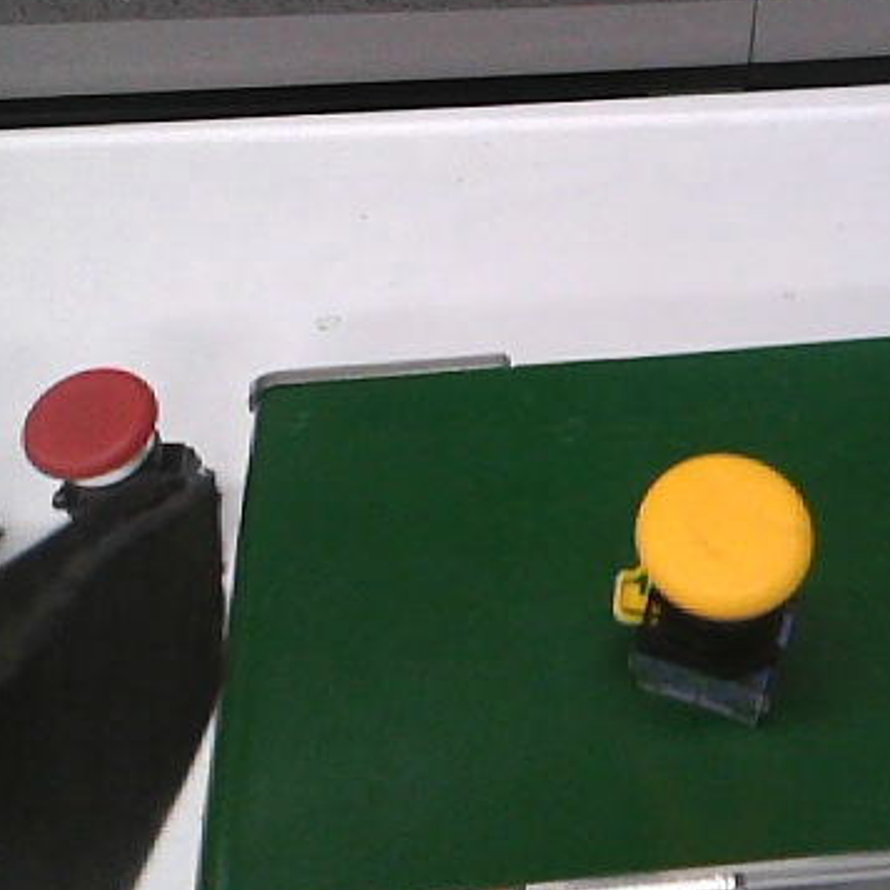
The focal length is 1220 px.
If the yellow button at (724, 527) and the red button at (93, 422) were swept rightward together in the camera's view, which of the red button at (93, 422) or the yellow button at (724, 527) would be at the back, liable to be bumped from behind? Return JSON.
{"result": "the red button"}

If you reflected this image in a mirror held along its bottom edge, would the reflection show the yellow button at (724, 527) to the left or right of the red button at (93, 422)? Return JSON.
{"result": "right"}

